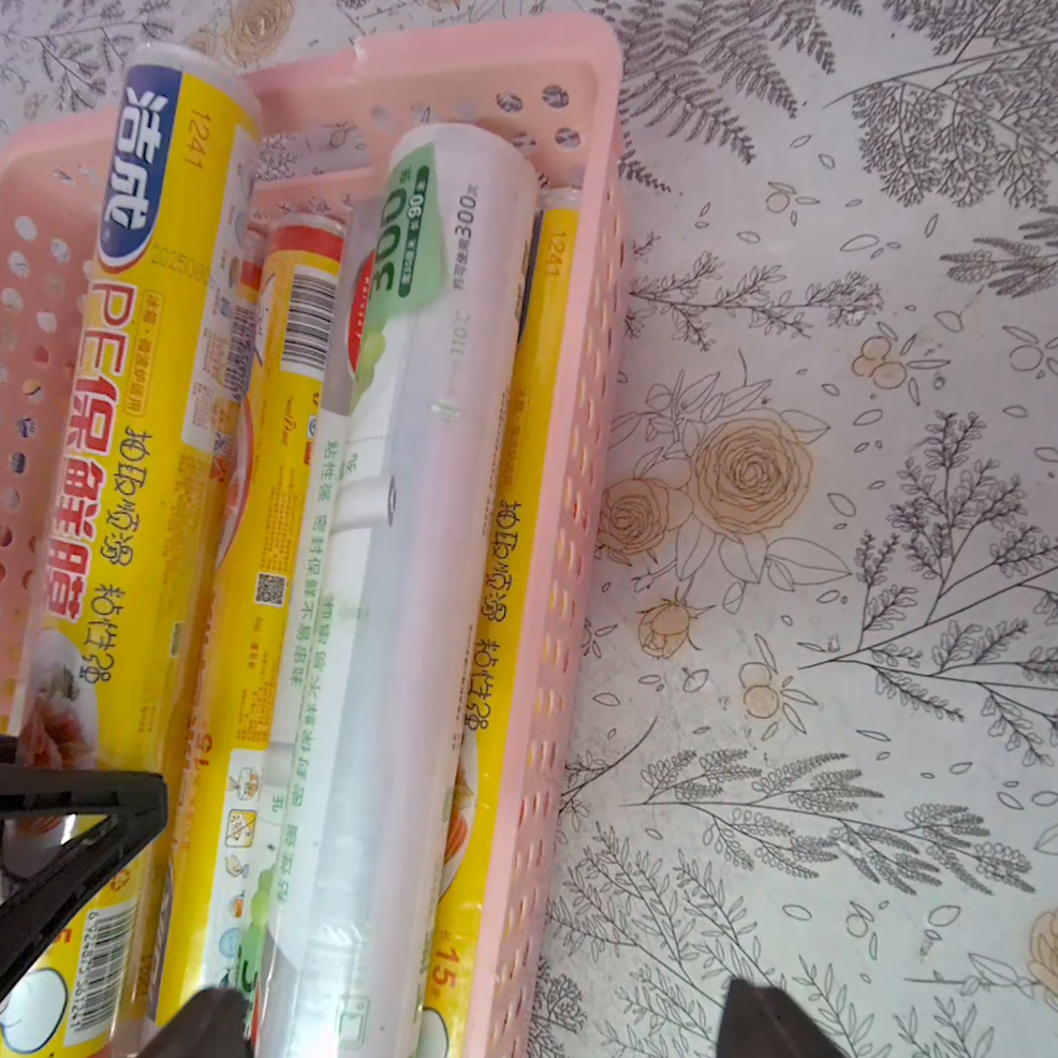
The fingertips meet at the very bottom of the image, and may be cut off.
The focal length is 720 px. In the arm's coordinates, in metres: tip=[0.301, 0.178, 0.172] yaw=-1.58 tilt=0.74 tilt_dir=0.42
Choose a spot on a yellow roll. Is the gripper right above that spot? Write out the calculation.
Yellow roll: pixel (129, 438)
Going straight down, the gripper lands at: (649, 887)
Error right in the picture ~ -0.139 m
Error up in the picture ~ 0.127 m
Picture right, in the arm's axes = (cos(yaw), sin(yaw)) = (cos(-1.58), sin(-1.58)) = (-0.009, -1.000)
Picture up, in the arm's axes = (-sin(yaw), cos(yaw)) = (1.000, -0.009)
Move = error right * picture right + error up * picture up = -0.139 * (-0.009, -1.000) + 0.127 * (1.000, -0.009) = (0.128, 0.138) m
New position = tip + move = (0.301, 0.178) + (0.128, 0.138) = (0.429, 0.316) m
Distance to move = sqrt(0.128**2 + 0.138**2) = 0.188 m
Lined up (within 0.02 m)? 0.188 >= 0.02, so no
